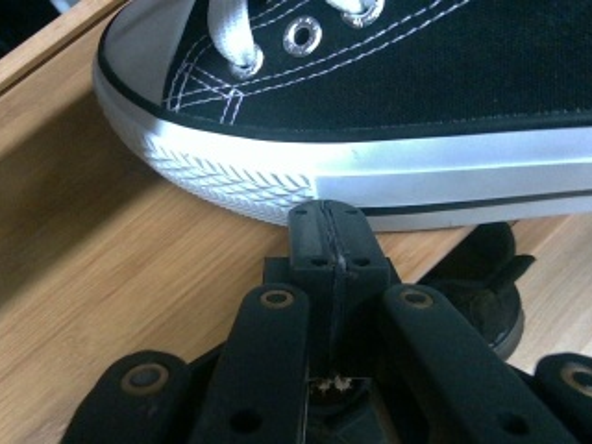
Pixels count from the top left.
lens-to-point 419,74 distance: 9.0 cm
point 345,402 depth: 14.7 cm
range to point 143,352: 6.3 cm
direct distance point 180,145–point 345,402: 10.7 cm
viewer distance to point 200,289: 12.7 cm
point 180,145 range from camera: 12.0 cm
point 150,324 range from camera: 12.6 cm
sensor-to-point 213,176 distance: 12.4 cm
